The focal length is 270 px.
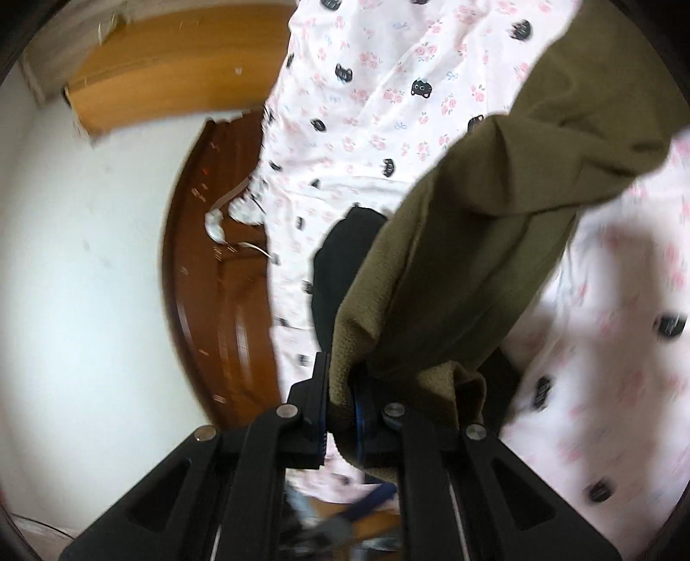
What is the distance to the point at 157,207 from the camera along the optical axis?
0.953 meters

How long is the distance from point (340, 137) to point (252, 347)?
29.19 inches

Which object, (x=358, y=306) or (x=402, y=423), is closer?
(x=402, y=423)

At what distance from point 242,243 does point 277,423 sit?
987 millimetres

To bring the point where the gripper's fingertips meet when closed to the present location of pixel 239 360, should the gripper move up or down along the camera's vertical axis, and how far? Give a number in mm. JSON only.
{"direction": "down", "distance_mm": 227}

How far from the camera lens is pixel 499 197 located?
115mm

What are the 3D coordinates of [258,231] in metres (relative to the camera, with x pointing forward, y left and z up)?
(0.970, 0.310, 0.217)

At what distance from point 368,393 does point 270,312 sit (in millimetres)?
860

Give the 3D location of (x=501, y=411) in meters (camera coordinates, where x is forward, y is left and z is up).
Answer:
(0.185, -0.145, -0.110)

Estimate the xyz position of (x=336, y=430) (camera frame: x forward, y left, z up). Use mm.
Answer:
(82, 1, -49)

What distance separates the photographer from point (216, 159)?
1028 millimetres

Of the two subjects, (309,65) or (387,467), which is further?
(309,65)

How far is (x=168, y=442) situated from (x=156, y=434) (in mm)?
67

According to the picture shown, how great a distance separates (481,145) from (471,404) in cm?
12.5

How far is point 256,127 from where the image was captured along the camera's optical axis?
3.349ft

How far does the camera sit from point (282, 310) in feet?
2.205

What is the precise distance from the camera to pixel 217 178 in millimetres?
1008

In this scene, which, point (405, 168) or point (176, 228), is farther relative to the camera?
point (176, 228)

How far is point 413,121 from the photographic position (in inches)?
11.25

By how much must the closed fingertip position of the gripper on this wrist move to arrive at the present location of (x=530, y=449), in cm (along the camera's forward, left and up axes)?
(3.4, -17.7, -11.3)

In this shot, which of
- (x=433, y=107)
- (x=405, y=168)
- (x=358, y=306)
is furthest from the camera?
(x=405, y=168)

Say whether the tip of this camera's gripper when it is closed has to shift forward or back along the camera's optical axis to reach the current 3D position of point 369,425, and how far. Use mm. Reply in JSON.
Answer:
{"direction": "back", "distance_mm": 60}

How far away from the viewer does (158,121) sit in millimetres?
960

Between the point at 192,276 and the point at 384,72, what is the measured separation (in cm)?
96.0

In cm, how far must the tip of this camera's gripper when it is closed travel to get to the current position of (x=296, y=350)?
52.7

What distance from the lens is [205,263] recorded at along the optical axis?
3.132 feet

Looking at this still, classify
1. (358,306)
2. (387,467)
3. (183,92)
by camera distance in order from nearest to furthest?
(387,467)
(358,306)
(183,92)
